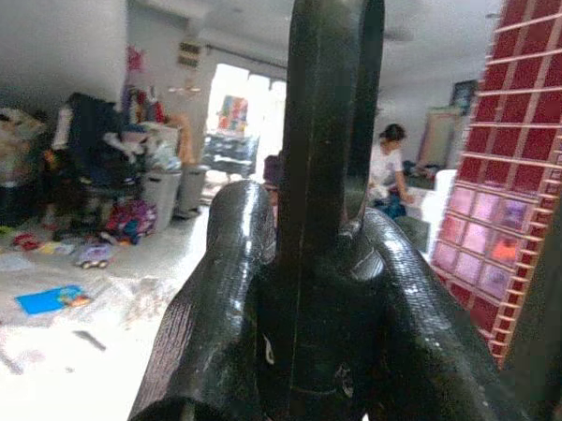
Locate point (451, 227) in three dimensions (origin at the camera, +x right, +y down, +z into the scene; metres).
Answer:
(0.277, 0.028, 0.627)

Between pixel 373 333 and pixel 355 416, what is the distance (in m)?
0.02

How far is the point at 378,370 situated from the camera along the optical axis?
6.2cm

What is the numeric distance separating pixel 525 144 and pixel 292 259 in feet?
1.89

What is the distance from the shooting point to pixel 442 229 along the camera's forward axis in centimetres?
64.4

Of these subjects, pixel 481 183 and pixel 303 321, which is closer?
pixel 303 321

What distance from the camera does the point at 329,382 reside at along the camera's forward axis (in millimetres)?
63

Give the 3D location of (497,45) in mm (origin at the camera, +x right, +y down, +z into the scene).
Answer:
(335, -255, 588)

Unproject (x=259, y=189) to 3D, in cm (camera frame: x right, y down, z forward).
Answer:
(-0.5, -0.5, 9.4)

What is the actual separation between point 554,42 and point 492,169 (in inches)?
7.06

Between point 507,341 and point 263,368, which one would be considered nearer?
point 263,368

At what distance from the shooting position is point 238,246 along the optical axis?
0.232 ft

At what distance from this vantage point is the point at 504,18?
0.58 m

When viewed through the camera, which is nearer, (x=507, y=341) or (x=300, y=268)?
(x=300, y=268)

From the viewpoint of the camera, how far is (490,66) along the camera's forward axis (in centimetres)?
59.3

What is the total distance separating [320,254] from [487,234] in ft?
1.91

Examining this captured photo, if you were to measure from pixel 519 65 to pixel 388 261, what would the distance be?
61.7 centimetres

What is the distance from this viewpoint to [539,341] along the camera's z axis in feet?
1.72

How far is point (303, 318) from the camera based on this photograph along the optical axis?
6.1 centimetres

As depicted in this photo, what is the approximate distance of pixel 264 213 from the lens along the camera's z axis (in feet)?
0.28

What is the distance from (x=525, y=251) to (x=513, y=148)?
144mm
